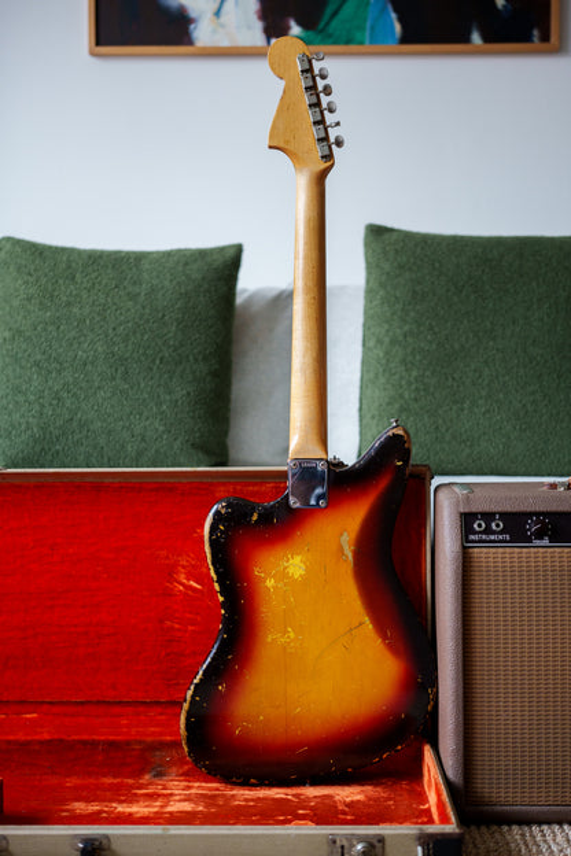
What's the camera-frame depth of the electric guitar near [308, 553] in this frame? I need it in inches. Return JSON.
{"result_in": 63.4}
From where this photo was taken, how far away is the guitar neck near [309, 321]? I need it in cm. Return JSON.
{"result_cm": 171.8}
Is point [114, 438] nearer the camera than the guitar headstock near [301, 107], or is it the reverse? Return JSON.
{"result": "guitar headstock near [301, 107]"}
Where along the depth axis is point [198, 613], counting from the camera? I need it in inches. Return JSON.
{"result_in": 68.4}
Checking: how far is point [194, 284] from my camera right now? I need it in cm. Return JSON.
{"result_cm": 230.7}
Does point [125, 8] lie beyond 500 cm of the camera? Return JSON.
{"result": false}
